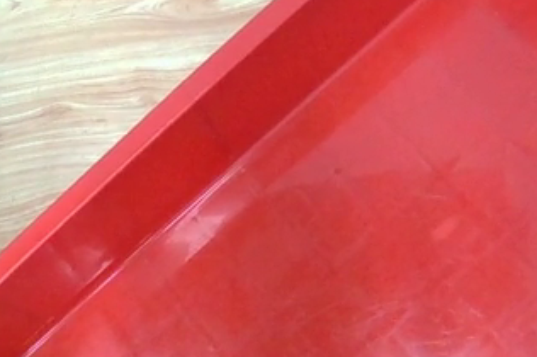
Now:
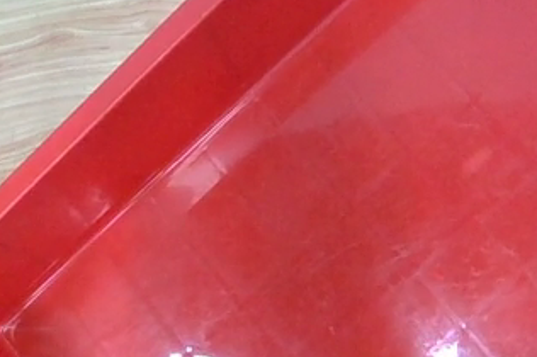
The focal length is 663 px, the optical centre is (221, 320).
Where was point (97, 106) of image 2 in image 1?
[97, 177]
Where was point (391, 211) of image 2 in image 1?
[367, 274]
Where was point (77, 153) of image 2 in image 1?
[77, 220]
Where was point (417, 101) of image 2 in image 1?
[389, 174]
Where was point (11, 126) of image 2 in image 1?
[11, 191]
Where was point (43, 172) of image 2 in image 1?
[45, 237]
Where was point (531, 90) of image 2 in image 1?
[491, 167]
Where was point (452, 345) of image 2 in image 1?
out of view
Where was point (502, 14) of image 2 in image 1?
[464, 98]
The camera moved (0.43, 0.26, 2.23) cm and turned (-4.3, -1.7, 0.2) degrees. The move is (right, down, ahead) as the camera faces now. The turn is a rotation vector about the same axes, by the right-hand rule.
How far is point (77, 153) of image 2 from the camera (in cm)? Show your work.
Match in image 1: (77, 220)
Lens distortion: small
Without the rotation = (77, 220) rotated by (4.3, 1.7, -0.2) degrees = (95, 170)
Parallax in x = 95 - 77 = 18 px
Pixels from centre = 95 - 221 = -126 px
Depth = (focal length * move right - pixels from centre * move ahead) / parallax = (663 * 0.43 - (-126) * 2.23) / 18 = (285.09 - (-280.98)) / 18 = 566.07 / 18 = 31.4 cm
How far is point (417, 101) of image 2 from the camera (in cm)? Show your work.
Match in image 1: (389, 174)
Lens distortion: small
Without the rotation = (389, 174) rotated by (4.3, 1.7, -0.2) degrees = (413, 119)
Parallax in y = 119 - 101 = 18 px
Pixels from centre = 119 - 320 = -201 px
Depth = (focal length * move down - pixels from centre * move ahead) / parallax = (663 * 0.26 - (-201) * 2.23) / 18 = (172.38 - (-448.23)) / 18 = 620.61 / 18 = 34.5 cm
